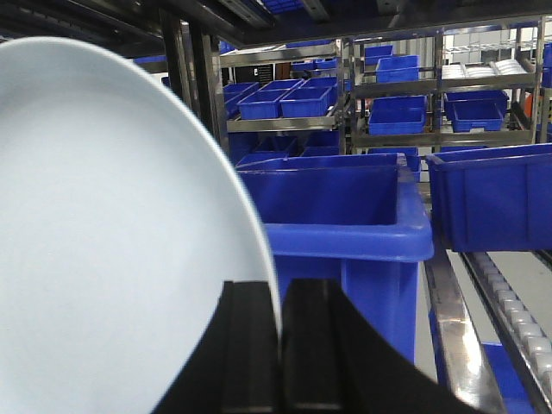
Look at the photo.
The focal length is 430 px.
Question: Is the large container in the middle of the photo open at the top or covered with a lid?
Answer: It is open at the top.

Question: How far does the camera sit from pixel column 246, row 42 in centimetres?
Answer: roughly 101.3 cm

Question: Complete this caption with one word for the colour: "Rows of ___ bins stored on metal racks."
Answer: Blue

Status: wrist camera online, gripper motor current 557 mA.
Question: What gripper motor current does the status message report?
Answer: The reported gripper motor current is 557 mA.

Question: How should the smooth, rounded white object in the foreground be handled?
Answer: Grip it gently but securely by its edge so it doesn't slip or get damaged.

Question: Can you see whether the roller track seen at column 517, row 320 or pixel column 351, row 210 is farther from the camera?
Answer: pixel column 351, row 210

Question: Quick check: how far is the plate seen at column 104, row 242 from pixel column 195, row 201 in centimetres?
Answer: roughly 4.2 cm

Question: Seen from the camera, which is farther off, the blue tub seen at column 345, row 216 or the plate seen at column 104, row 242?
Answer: the blue tub

